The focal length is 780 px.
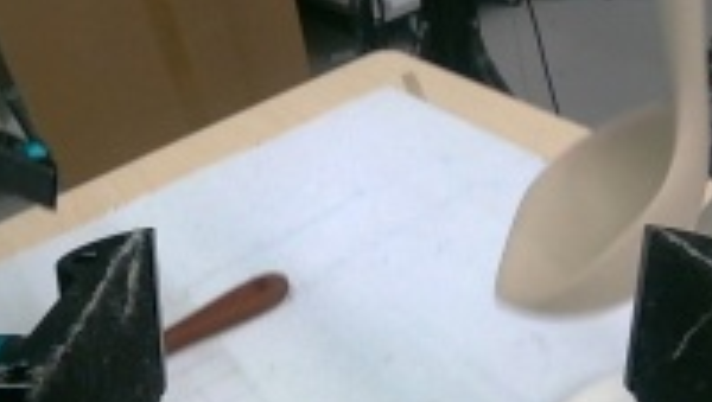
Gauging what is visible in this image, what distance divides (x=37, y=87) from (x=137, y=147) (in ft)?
0.96

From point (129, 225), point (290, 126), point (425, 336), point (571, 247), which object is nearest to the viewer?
point (571, 247)

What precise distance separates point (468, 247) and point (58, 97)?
160.7 centimetres

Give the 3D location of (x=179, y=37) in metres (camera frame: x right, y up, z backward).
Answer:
(-0.445, 0.409, -1.953)

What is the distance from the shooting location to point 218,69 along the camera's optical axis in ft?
6.70

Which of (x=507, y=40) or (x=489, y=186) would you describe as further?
(x=507, y=40)

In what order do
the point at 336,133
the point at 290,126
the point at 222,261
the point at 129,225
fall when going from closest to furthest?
1. the point at 222,261
2. the point at 129,225
3. the point at 336,133
4. the point at 290,126

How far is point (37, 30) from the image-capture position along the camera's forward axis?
69.84 inches

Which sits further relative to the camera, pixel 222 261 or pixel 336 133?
pixel 336 133

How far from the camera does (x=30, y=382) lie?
66 mm

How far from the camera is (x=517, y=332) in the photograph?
419 millimetres

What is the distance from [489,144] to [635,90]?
150.8cm

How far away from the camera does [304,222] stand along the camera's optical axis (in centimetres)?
54.1

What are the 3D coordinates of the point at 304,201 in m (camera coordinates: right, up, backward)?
(-0.038, -0.001, -0.564)

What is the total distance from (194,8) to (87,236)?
1468 mm

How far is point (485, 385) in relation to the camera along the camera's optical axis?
1.283ft

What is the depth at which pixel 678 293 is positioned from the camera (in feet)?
0.32

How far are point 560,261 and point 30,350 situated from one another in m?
0.20

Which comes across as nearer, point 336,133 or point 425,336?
point 425,336

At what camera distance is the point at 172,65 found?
6.461 ft

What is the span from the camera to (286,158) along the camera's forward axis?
0.62 metres

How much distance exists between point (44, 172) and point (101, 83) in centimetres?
164.4

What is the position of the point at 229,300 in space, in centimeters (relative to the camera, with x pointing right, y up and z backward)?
(-7.7, -6.0, -46.0)
